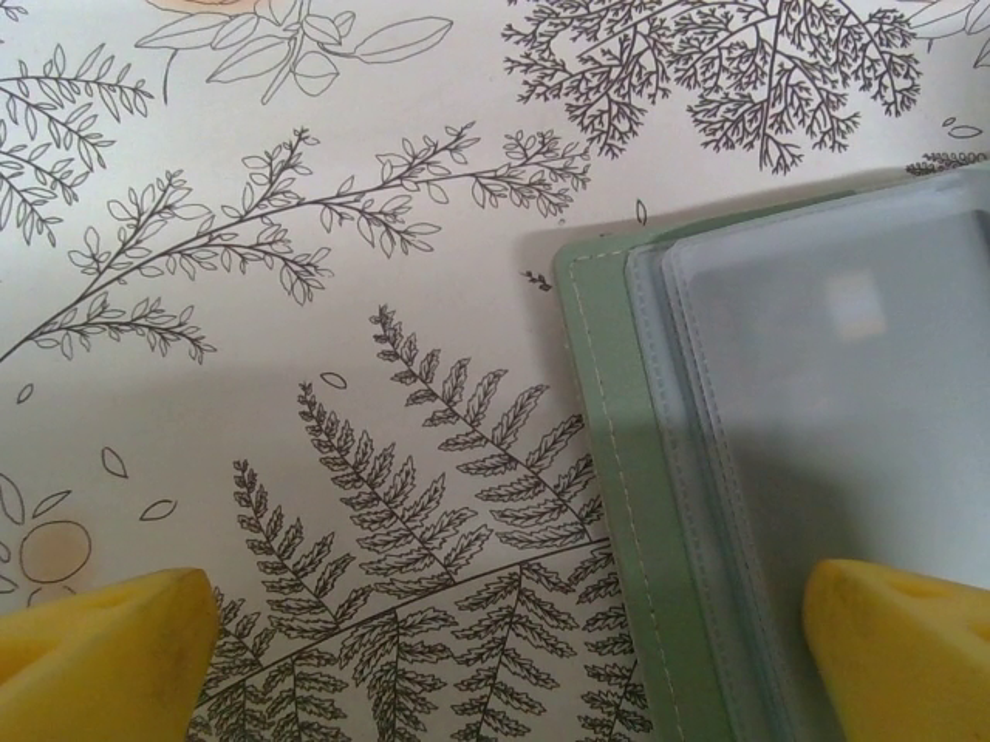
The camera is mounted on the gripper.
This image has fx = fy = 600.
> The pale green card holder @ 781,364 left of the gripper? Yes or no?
no
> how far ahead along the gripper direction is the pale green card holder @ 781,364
Looks like 20 mm.
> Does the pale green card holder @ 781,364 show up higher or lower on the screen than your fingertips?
In the image, the pale green card holder @ 781,364 appears higher than the fingertips.
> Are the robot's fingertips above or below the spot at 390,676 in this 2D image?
In the 2D image, the robot's fingertips are above the spot at 390,676.
